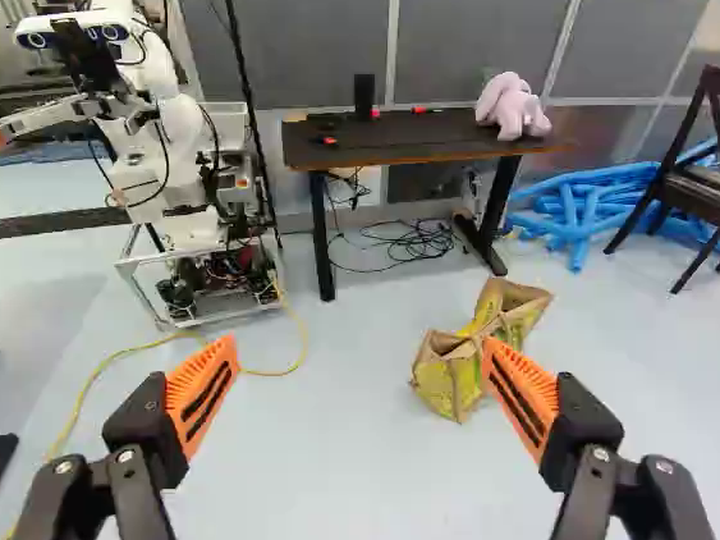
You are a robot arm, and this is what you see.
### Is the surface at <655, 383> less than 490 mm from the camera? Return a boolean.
false

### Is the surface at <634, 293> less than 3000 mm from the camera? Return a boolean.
true

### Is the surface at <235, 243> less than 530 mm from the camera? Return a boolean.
false

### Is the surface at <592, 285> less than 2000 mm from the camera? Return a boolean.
true

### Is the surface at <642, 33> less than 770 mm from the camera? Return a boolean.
false

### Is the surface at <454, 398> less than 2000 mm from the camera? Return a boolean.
true

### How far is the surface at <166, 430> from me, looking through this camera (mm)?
112

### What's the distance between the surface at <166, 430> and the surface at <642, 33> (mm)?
2374

